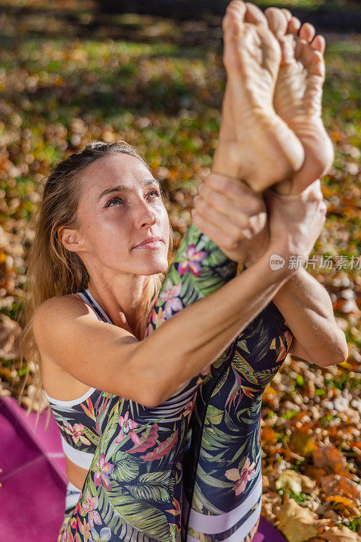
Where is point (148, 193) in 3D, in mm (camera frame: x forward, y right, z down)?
(1793, -98, -237)

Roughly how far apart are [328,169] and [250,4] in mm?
371

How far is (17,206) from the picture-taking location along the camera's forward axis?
4.11 metres

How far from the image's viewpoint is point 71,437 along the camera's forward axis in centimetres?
185

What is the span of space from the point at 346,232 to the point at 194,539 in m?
3.12

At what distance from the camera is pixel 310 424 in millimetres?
2781

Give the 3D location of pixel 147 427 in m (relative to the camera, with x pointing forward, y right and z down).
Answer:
(1.44, -0.08, 0.38)

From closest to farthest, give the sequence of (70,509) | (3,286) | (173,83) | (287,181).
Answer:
(287,181) < (70,509) < (3,286) < (173,83)

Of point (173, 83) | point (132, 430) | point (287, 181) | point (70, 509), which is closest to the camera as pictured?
point (287, 181)

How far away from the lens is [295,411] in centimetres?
287

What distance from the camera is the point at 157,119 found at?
5642 mm

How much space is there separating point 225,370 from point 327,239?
2.92m

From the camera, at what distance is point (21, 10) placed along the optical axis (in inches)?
318

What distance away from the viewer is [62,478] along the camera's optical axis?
2309 millimetres

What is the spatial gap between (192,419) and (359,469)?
1247 mm

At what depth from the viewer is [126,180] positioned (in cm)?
174

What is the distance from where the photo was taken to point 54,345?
162 cm

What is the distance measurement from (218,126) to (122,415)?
15.1 ft

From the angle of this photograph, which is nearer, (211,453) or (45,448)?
(211,453)

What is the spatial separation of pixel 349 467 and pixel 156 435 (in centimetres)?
143

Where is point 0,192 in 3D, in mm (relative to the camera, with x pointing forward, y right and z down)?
(4184, -1287, -558)

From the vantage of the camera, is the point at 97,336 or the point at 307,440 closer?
the point at 97,336
